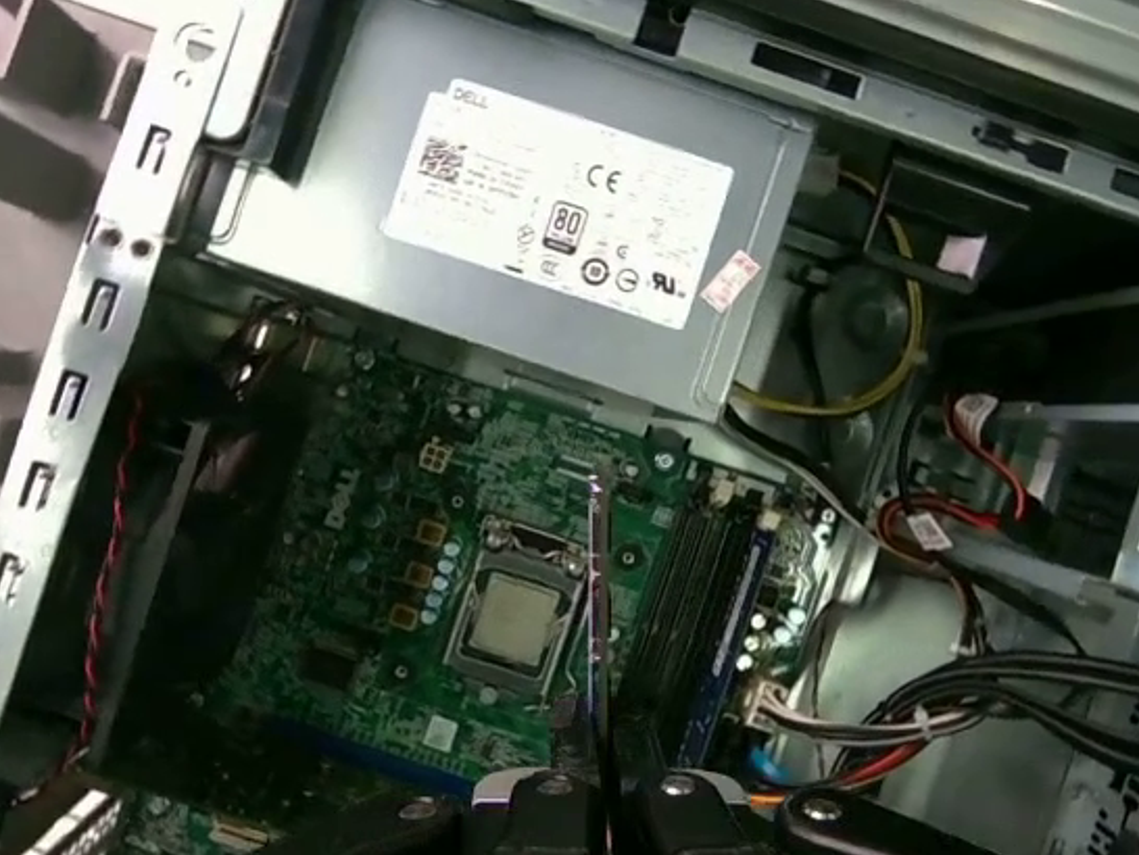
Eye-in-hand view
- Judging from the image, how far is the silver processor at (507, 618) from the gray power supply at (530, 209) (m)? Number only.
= 0.192
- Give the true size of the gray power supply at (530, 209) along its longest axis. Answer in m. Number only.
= 0.115
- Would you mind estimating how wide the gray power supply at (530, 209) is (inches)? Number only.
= 3.1
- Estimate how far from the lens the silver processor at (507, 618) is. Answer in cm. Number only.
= 33.9
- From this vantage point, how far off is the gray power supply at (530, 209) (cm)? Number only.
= 20.4
